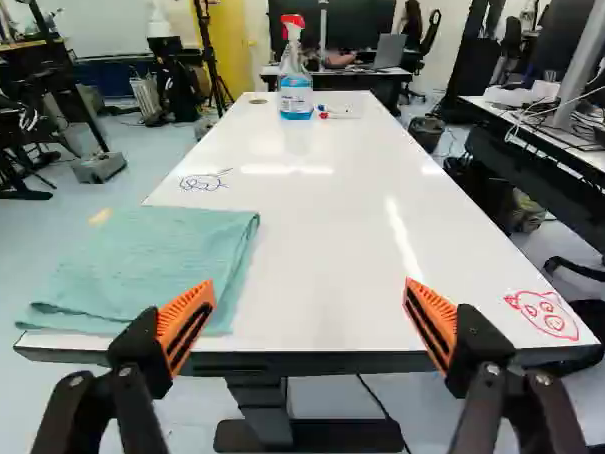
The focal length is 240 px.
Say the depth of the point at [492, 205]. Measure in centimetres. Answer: 137.3 cm.
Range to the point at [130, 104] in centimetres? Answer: 397.0 cm.
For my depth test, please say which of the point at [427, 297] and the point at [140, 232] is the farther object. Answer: The point at [140, 232].
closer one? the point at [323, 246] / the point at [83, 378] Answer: The point at [83, 378].
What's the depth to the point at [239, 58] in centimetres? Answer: 375.8 cm.
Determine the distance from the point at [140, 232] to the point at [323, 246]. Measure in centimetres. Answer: 24.9 cm.
